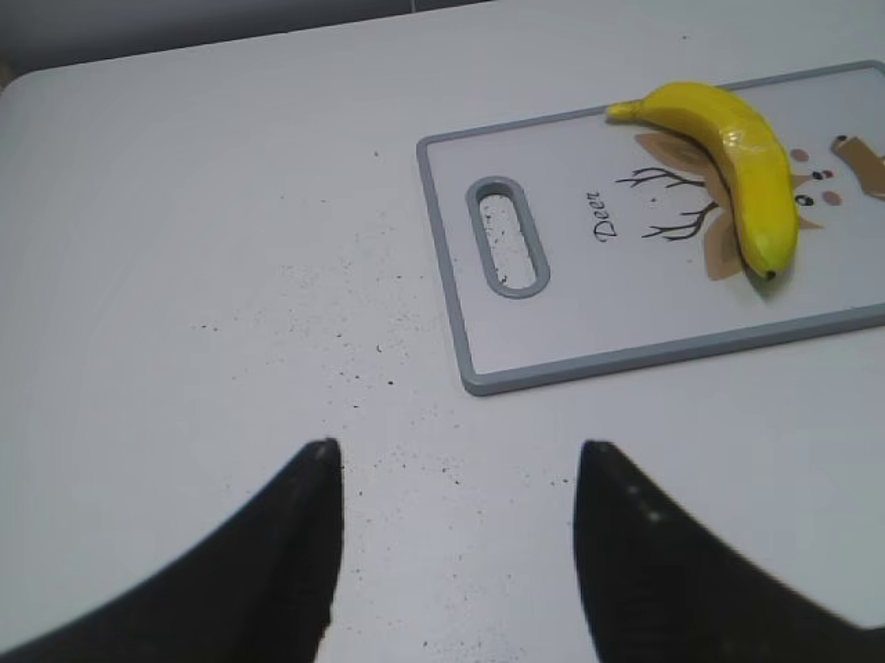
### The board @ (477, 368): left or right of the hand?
right

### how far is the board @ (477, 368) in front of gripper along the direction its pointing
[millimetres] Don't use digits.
two hundred thirty-eight millimetres

